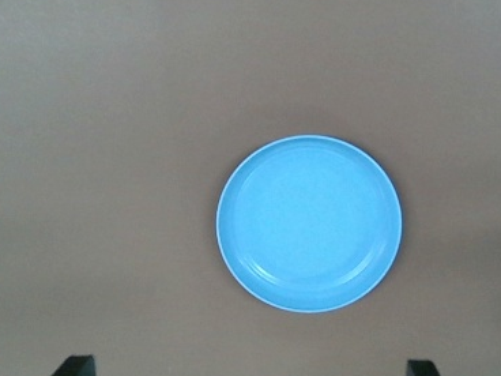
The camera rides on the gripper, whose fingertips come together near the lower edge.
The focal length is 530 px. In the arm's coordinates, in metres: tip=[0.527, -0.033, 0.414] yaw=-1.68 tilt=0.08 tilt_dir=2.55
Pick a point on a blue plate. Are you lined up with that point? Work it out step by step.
Blue plate: at (309, 215)
Going straight down, the gripper lands at: (291, 164)
Offset right in the picture ≈ 0.019 m
Offset up in the picture ≈ -0.057 m
Picture right, in the arm's axes = (cos(yaw), sin(yaw)) = (cos(-1.68), sin(-1.68)) = (-0.109, -0.994)
Picture up, in the arm's axes = (-sin(yaw), cos(yaw)) = (0.994, -0.109)
Move = offset right × picture right + offset up × picture up = 0.019 × (-0.109, -0.994) + (-0.057) × (0.994, -0.109) = (-0.059, -0.013) m
Target = tip + move = (0.527, -0.033) + (-0.059, -0.013) = (0.468, -0.046) m
Length of the move = √((-0.059)² + (-0.013)²) = 0.060 m
Lined up (within 0.02 m)? 0.060 ≥ 0.02, so no
